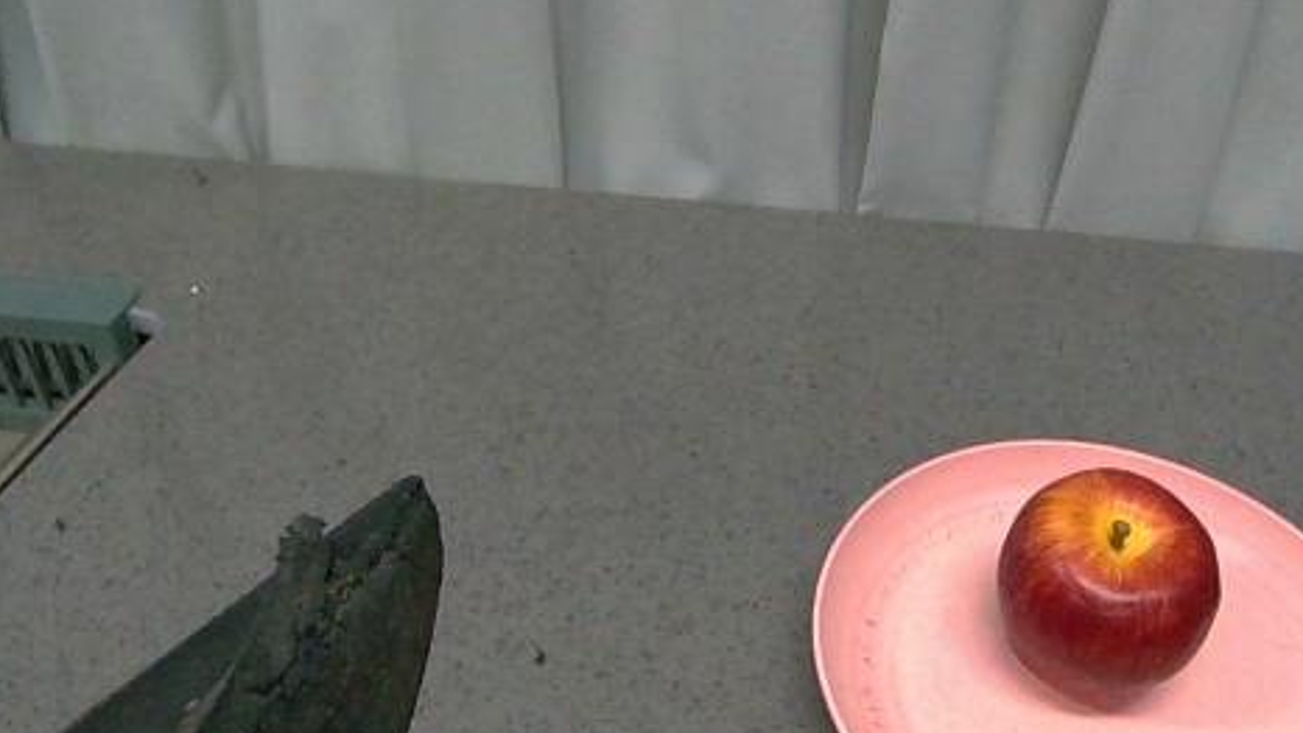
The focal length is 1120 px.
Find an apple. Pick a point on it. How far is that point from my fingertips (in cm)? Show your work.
Where the fingertips would meet: pixel (906, 519), depth ≈ 10.2 cm
Apple: pixel (1108, 563), depth ≈ 39.5 cm
Forward = object depth − fingertip depth = 39.5 − 10.2 = 29.3 cm
Right of the fingertips ≈ 10.2 cm
Down from the fingertips ≈ 6.9 cm
Total distance = √(forward² + right² + down²) = √(29.3² + 10.2² + 6.9²) = 31.8 cm
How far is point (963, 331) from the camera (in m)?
0.641
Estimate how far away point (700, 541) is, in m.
0.490
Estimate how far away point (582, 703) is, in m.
0.415
